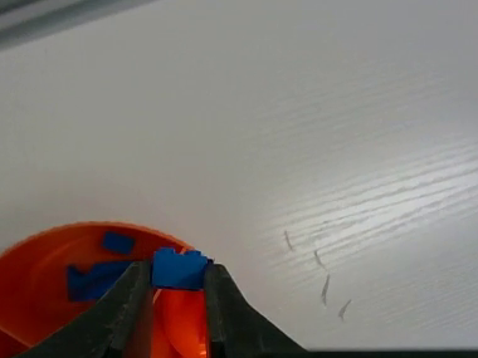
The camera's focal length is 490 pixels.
Input: Find the true width of the tiny blue lego near x=175, y=270. I need it in meters.
Output: 0.015
Input: What depth would a depth sensor at the camera report for the tiny blue lego near x=175, y=270, in meters?
Output: 0.138
